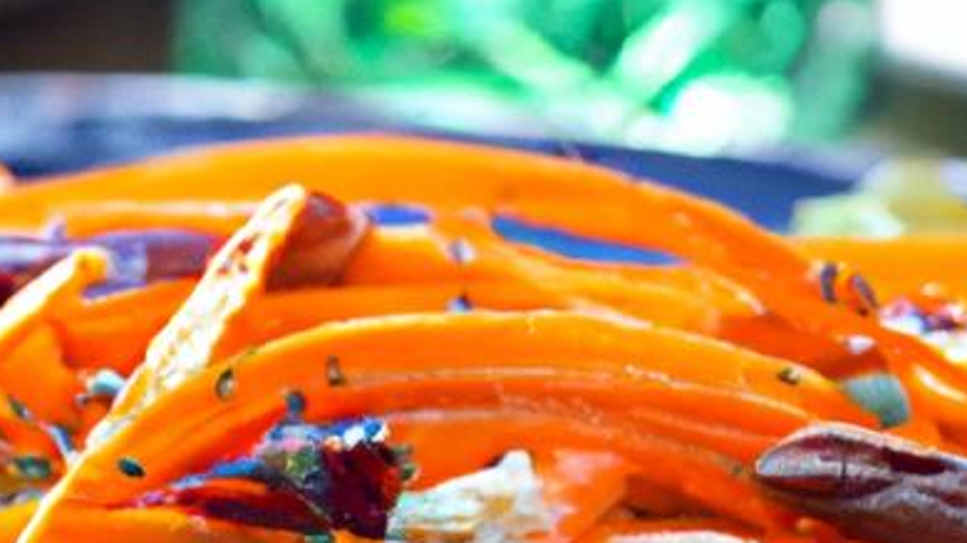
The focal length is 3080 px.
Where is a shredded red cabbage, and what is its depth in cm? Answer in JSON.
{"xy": [303, 482], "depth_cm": 27.0}
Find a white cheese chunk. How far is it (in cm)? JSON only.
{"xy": [477, 521], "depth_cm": 29.0}
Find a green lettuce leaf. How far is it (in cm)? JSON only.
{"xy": [891, 204], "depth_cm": 45.9}
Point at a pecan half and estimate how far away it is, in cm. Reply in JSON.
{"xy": [921, 504], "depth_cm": 28.8}
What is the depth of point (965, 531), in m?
0.29
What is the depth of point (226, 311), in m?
0.29
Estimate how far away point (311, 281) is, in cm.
31.2
